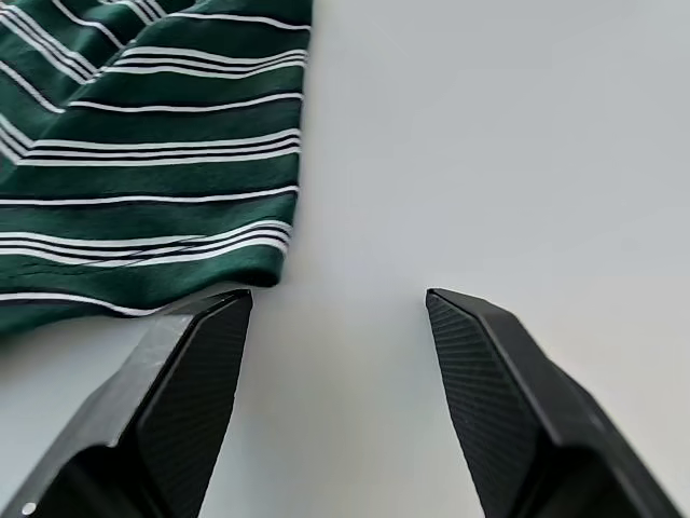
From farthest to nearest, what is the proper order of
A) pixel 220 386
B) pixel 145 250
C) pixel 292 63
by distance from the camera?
1. pixel 292 63
2. pixel 145 250
3. pixel 220 386

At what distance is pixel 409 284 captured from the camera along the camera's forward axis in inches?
4.24

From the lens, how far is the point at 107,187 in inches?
4.29

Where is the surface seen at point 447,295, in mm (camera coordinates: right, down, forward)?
(28, 5, 87)

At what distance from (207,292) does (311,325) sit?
0.109 ft

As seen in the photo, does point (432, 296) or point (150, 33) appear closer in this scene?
point (432, 296)

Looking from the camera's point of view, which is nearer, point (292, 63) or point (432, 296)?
point (432, 296)

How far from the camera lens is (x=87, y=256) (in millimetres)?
100

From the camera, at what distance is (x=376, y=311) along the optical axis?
10.5cm

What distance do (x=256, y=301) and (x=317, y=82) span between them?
0.093 m

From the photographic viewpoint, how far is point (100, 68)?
0.129 meters

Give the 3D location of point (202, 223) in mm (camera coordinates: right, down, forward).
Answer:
(-47, -18, 109)

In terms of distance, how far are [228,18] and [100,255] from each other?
0.106m

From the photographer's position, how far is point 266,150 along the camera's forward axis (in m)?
0.121

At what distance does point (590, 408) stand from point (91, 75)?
18.8cm

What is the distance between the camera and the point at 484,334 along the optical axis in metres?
0.066

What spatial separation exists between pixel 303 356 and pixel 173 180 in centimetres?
7.5

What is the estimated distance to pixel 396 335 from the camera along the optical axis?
102mm

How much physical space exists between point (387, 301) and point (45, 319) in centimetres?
9.8

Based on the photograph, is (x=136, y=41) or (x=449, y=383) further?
(x=136, y=41)

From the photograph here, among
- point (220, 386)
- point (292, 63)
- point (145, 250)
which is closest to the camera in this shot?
point (220, 386)

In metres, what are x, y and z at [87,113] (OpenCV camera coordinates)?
(-0.089, -0.057, 0.114)

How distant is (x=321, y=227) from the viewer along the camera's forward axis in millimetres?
112
